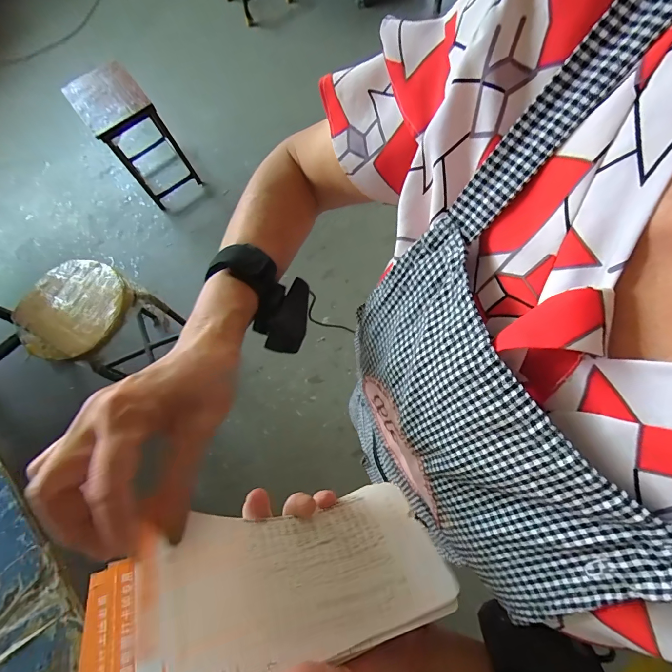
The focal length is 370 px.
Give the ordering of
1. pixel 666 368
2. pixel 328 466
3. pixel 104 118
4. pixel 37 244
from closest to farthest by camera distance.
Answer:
pixel 666 368 → pixel 328 466 → pixel 104 118 → pixel 37 244

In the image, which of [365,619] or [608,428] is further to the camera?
[365,619]

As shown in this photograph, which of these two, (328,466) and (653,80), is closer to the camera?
(653,80)

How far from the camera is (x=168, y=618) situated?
179 mm

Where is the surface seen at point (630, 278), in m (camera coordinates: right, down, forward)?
(0.120, -0.023, 0.152)

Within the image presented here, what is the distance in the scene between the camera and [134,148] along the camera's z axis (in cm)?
186.2

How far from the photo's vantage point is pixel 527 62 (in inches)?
6.83

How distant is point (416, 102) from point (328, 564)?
11.40 inches

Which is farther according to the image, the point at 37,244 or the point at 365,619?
the point at 37,244

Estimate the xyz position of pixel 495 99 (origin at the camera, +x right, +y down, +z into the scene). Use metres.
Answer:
(0.077, -0.114, 0.180)

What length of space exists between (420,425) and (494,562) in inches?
3.15

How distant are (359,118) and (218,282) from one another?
15.3 cm

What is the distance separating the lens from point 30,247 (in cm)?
164.4

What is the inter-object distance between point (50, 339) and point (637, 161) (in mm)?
1190

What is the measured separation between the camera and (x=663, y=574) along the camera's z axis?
0.145 metres

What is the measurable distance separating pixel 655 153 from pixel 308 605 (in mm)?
266

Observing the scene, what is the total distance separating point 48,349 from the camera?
964 millimetres

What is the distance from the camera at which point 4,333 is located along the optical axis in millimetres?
1579

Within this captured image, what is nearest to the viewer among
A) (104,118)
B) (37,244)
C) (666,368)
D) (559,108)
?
(666,368)

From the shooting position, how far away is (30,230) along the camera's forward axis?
1665mm

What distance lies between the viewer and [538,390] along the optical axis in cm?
17.6

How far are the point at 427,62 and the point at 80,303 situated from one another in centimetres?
109.4

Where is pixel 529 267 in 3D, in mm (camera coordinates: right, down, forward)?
(91, -32, 176)
